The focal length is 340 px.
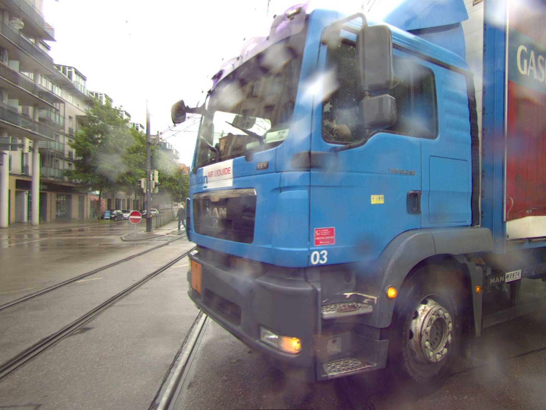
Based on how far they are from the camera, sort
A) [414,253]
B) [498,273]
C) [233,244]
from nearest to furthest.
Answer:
[414,253], [233,244], [498,273]

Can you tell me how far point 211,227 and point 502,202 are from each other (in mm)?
2795

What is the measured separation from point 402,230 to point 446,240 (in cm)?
50

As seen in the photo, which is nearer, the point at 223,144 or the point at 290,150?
the point at 290,150

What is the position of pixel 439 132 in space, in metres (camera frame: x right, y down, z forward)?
(1.43, -0.60, 2.86)

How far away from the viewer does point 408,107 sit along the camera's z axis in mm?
2397

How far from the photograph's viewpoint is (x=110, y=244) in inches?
622

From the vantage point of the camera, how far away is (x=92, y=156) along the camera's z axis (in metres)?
38.6

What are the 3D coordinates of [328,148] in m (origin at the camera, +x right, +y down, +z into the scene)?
(0.37, -0.36, 2.22)

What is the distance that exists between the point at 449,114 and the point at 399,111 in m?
0.95

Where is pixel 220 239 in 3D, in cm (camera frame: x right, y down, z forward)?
(-47, 30, 303)

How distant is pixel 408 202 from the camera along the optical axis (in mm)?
2667

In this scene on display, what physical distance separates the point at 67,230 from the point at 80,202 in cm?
483

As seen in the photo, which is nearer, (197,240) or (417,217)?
(417,217)

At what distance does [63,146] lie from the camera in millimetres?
40194

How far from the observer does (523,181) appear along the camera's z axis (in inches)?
132

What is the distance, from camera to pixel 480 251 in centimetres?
323

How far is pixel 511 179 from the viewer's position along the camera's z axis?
3.23 metres

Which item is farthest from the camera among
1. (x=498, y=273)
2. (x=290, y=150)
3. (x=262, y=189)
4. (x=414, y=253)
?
(x=498, y=273)

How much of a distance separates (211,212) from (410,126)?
1969 mm

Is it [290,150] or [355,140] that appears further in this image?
[355,140]

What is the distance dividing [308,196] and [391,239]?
2.61 feet

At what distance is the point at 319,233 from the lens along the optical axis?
2.16 metres
